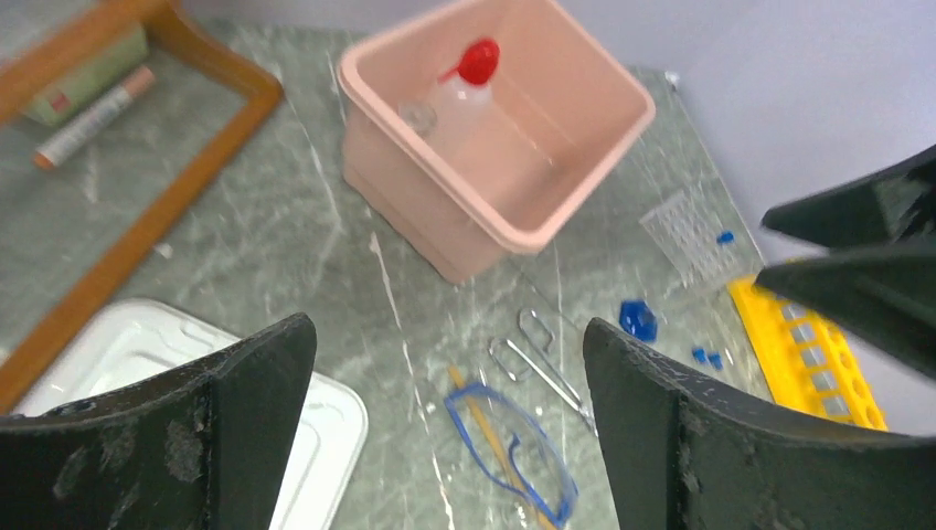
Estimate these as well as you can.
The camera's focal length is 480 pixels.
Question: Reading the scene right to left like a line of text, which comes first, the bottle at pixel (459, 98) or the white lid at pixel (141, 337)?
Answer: the bottle

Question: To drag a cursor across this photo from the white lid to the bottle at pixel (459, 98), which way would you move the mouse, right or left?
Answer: right

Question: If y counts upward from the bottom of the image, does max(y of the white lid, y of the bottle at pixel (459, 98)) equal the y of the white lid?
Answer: no

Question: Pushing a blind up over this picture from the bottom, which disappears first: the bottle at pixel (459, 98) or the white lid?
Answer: the white lid

